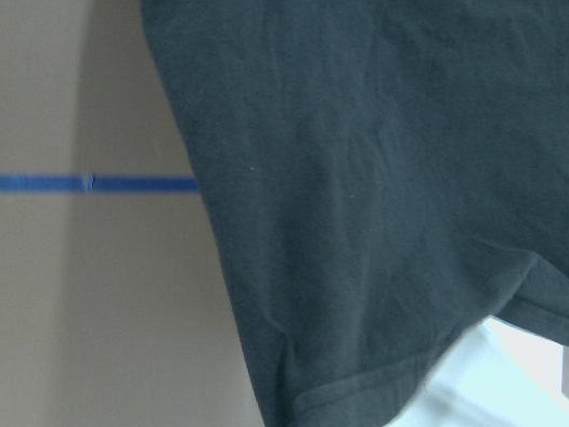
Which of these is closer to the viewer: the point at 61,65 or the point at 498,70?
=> The point at 61,65 is closest.
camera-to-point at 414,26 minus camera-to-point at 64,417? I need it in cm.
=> Around 5 cm deeper.
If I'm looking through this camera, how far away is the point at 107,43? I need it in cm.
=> 29 cm.
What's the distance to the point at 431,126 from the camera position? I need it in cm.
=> Roughly 34 cm.
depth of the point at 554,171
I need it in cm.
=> Its depth is about 37 cm.
